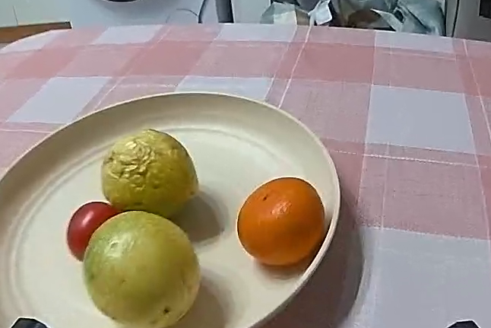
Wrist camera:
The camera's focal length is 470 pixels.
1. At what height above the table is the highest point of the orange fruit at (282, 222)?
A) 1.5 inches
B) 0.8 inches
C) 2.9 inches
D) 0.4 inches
A) 1.5 inches
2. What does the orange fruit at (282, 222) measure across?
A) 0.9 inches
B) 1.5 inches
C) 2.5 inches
B) 1.5 inches
